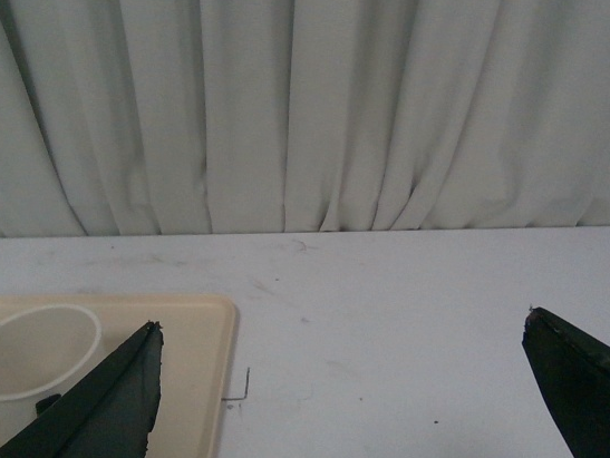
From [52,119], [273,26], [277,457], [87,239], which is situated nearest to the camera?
[277,457]

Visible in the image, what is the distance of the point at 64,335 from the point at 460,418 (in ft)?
1.147

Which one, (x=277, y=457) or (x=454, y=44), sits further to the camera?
(x=454, y=44)

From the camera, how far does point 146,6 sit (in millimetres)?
423

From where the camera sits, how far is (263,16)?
45.2 cm

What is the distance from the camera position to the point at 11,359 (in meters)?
0.360

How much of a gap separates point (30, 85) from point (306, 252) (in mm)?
381

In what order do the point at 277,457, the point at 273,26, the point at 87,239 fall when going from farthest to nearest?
the point at 87,239
the point at 273,26
the point at 277,457

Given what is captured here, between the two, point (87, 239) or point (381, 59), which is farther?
point (87, 239)

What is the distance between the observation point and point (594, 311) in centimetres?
50.6

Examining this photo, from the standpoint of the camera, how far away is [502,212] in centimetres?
63.6

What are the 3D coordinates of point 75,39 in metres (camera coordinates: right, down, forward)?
(-0.235, -0.194, 0.441)

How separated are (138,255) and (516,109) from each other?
508 mm

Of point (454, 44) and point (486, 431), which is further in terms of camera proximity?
point (454, 44)

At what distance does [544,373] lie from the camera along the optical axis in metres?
0.094

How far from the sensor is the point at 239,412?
0.381 meters

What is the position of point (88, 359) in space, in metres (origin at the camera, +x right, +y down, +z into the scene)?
(-0.154, 0.093, 0.309)

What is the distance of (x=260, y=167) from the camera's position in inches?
21.62

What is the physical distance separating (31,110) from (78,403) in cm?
53.1

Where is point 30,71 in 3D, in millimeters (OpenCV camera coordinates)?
(-303, -174, 475)

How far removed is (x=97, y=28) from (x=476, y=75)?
408 mm

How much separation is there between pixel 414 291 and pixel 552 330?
44.9 centimetres

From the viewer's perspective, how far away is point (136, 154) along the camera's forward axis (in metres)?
0.529
